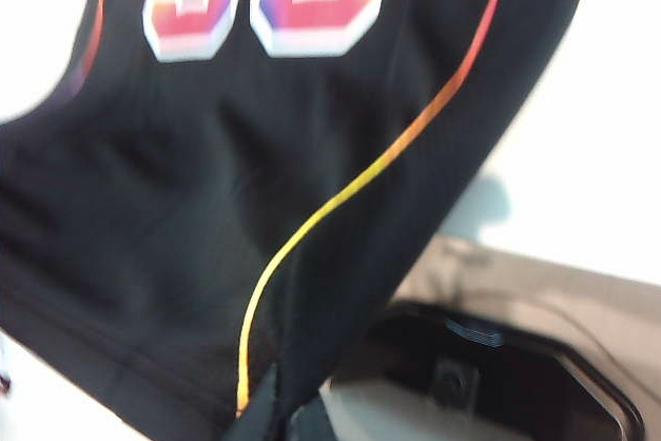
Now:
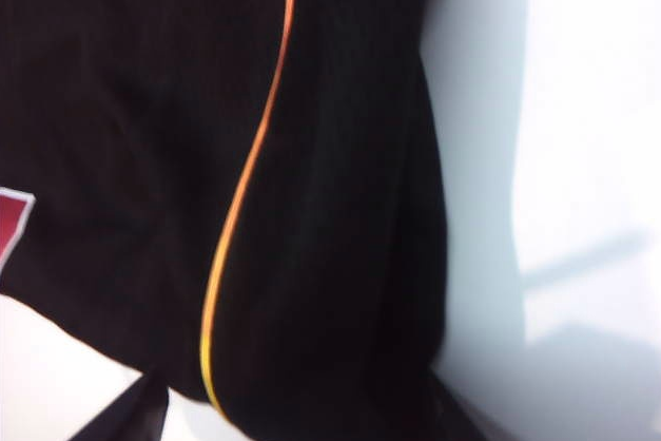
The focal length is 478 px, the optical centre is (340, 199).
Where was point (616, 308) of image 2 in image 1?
out of view
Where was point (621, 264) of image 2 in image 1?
out of view
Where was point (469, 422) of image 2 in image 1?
on the gripper
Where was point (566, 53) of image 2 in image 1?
out of view
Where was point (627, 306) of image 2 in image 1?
out of view
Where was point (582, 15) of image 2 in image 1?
out of view
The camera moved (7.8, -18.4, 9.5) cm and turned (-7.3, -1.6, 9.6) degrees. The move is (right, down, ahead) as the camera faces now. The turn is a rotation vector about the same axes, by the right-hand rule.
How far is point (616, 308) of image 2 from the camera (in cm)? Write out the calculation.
Same point in image 1: out of view, so can't triangulate
Depth by eye ≈ 8.5 cm
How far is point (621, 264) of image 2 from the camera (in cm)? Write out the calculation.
Same point in image 1: out of view, so can't triangulate
Depth by eye ≈ 8.4 cm
